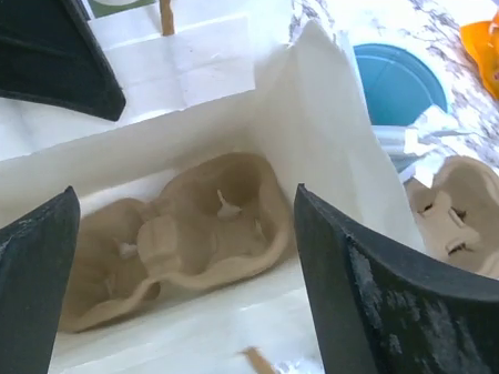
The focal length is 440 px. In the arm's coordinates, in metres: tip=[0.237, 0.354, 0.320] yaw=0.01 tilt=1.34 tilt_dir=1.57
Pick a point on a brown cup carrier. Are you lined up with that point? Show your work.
Brown cup carrier: pixel (474, 225)
Spot straight below the gripper: (187, 307)
Error right in the image ≈ 0.271 m
Error up in the image ≈ 0.063 m
Image right, in the arm's axes = (cos(yaw), sin(yaw)) = (cos(0.01), sin(0.01)) = (1.000, 0.010)
Image up, in the arm's axes = (-sin(yaw), cos(yaw)) = (-0.010, 1.000)
Move = error right · image right + error up · image up = 0.271 · (1.000, 0.010) + 0.063 · (-0.010, 1.000) = (0.270, 0.066) m
Target = tip + move = (0.237, 0.354) + (0.270, 0.066) = (0.507, 0.420) m
Length of the move = √(0.270² + 0.066²) = 0.278 m
Lined up (within 0.02 m)? 0.278 ≥ 0.02, so no
